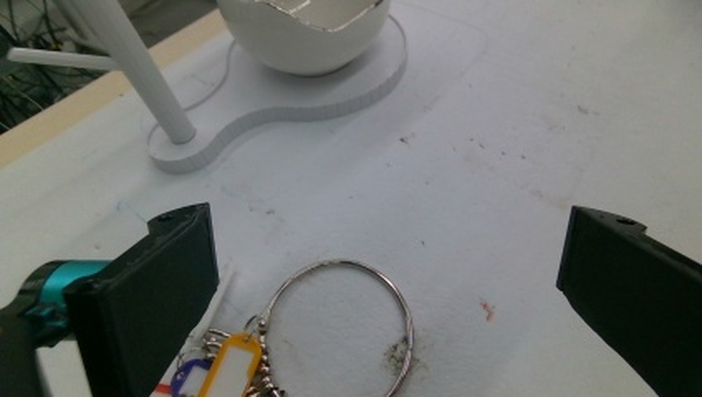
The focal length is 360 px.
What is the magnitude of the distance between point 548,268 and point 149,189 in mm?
280

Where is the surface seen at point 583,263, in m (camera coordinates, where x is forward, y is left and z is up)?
(0.086, -0.056, -0.016)

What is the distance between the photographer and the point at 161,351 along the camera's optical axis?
64mm

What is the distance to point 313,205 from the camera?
0.252 meters

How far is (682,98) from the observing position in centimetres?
28.5

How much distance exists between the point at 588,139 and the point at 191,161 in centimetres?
30.0

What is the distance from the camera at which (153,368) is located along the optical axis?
6.1cm

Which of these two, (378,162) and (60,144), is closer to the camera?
(378,162)

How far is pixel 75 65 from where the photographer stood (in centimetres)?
20.6

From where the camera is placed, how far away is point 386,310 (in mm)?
207

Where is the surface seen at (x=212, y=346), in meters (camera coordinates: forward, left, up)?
(0.194, 0.075, -0.080)

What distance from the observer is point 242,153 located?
0.933ft

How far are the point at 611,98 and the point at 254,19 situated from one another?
0.285 m

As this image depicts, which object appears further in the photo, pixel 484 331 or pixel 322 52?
pixel 322 52

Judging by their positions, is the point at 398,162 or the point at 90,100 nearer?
the point at 398,162

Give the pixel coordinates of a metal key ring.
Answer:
(343, 323)

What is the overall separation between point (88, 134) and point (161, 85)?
0.396 ft

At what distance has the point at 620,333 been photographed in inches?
2.94
